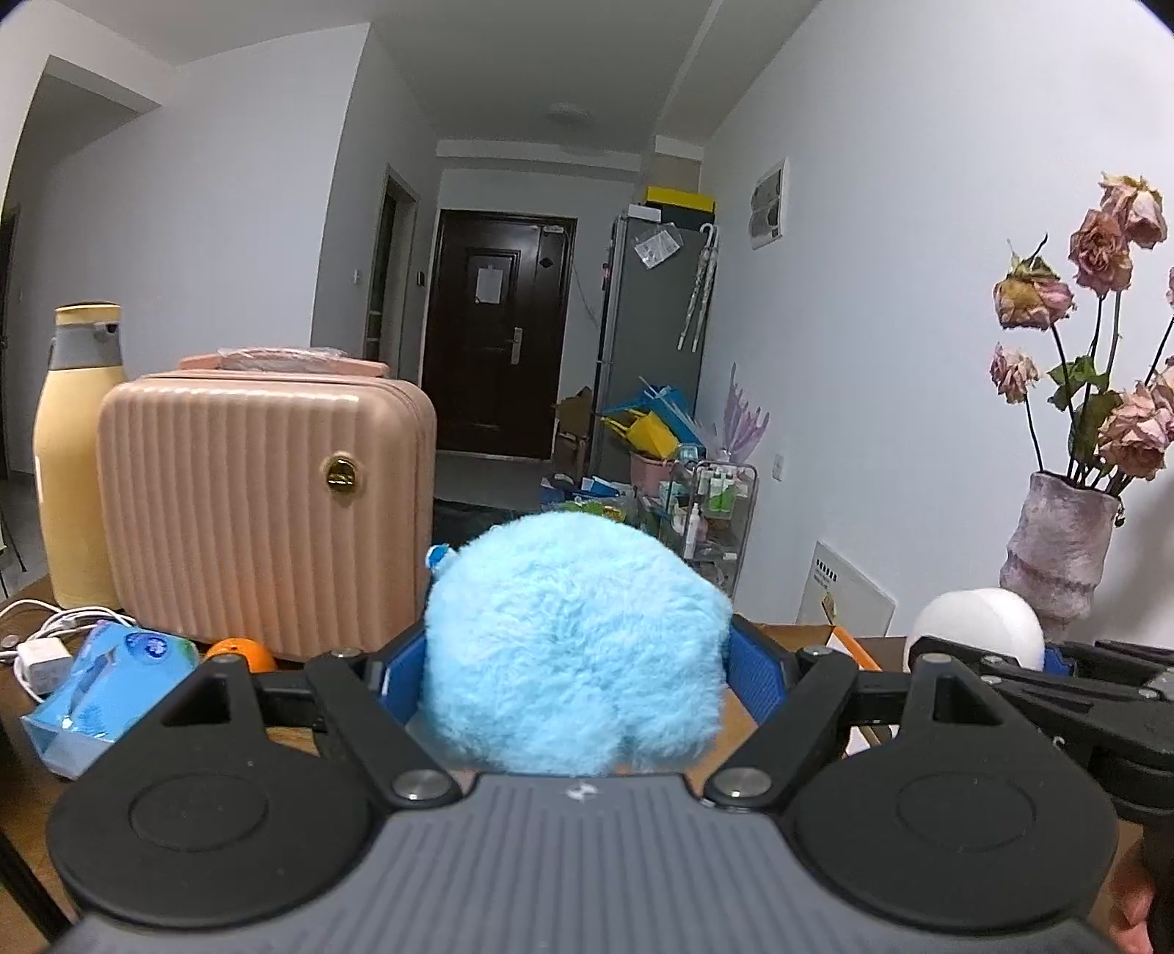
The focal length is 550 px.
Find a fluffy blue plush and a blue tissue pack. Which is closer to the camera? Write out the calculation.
Fluffy blue plush: at (577, 647), depth ≈ 12.0 cm
Blue tissue pack: at (161, 664), depth ≈ 28.5 cm
Comparison: 12.0 < 28.5
Closer to the camera: fluffy blue plush
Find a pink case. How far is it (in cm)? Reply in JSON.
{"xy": [266, 508], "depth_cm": 35.9}
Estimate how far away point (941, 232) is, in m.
0.931
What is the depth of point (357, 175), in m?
2.421
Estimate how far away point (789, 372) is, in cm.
178.9
